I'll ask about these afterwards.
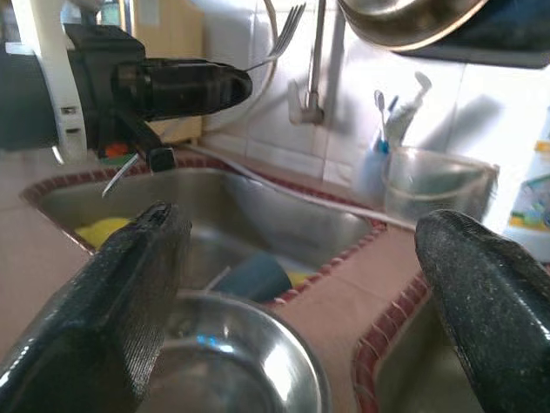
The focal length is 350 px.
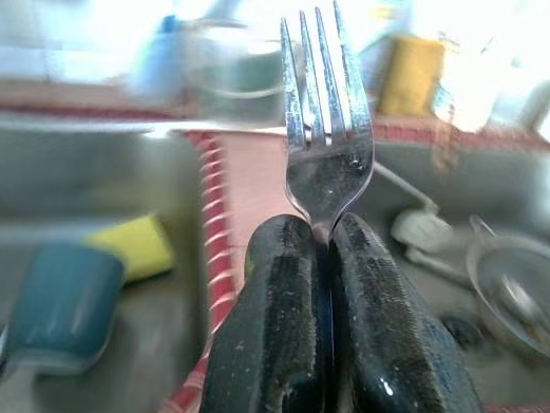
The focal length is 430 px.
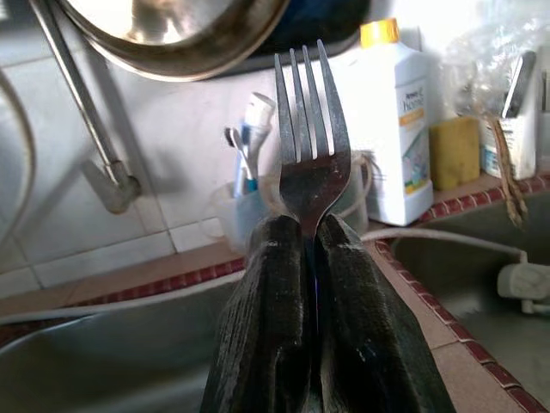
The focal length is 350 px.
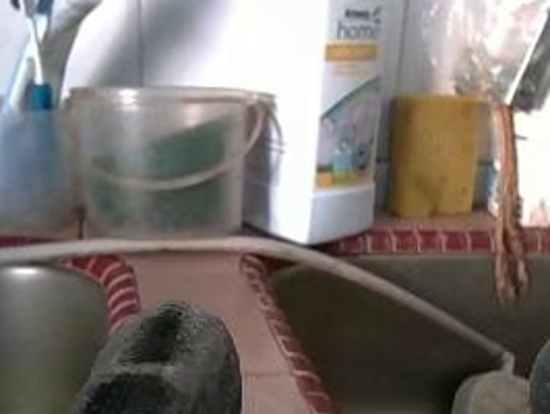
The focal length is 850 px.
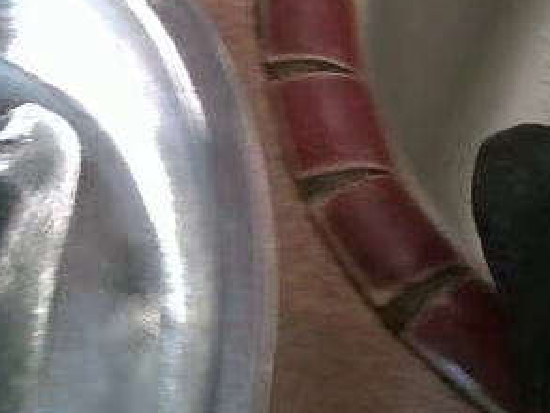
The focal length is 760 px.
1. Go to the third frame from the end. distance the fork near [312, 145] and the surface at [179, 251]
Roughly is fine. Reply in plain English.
16 inches or so.
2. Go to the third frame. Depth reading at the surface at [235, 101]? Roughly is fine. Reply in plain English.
Roughly 17 inches.
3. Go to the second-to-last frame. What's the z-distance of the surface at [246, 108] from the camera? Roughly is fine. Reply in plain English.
21 inches, roughly.
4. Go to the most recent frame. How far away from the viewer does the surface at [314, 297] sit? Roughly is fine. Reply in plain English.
Its depth is about 4 inches.
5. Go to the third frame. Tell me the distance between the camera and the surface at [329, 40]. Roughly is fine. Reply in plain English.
Its depth is about 15 inches.
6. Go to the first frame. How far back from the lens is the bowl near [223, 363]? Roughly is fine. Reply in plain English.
That's 8 inches.
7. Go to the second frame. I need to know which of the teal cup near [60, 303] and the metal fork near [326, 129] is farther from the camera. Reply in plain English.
That's the teal cup.
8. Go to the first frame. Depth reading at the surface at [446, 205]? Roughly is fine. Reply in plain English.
Roughly 16 inches.
